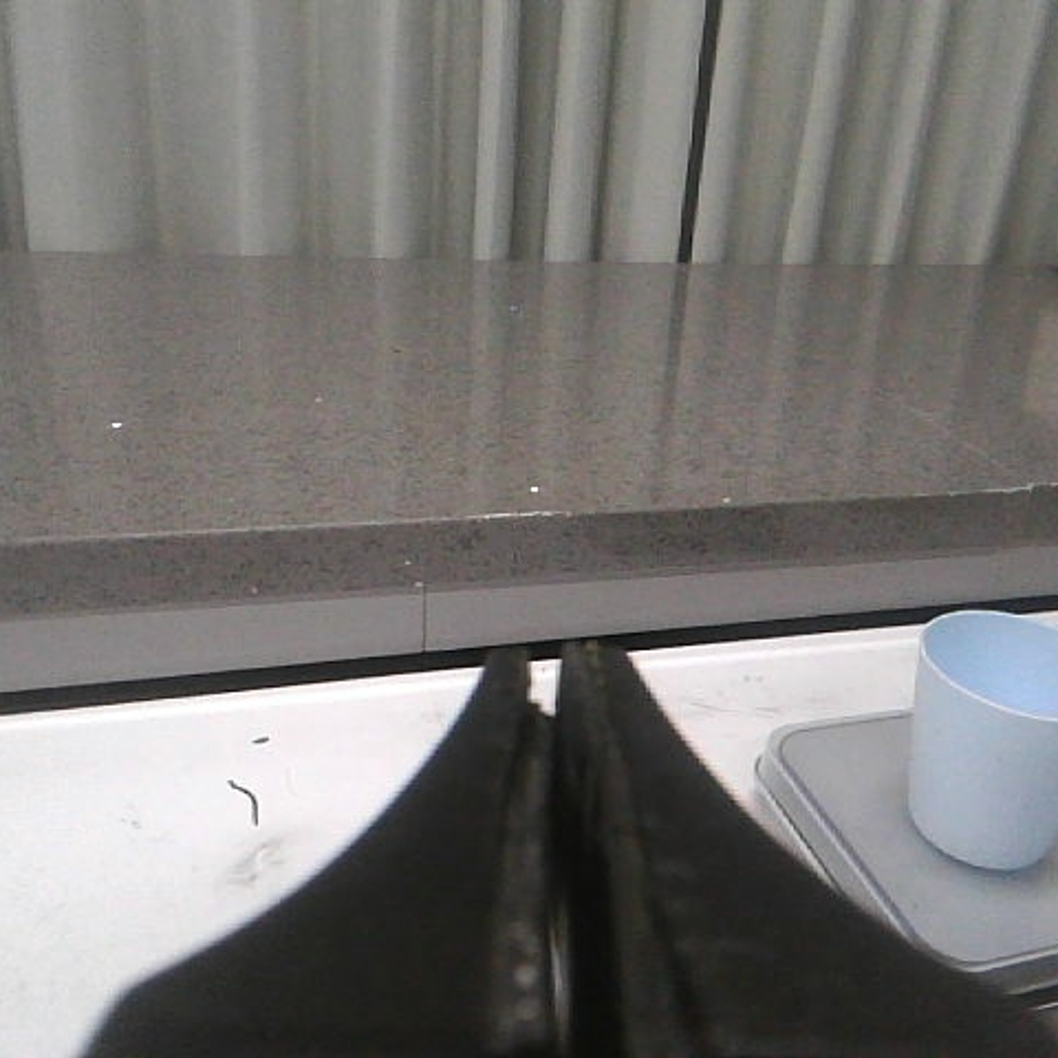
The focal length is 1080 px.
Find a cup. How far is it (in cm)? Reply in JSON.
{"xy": [975, 794], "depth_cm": 41.8}
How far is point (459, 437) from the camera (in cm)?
67.9
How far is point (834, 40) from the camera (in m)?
1.171
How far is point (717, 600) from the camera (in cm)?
65.0
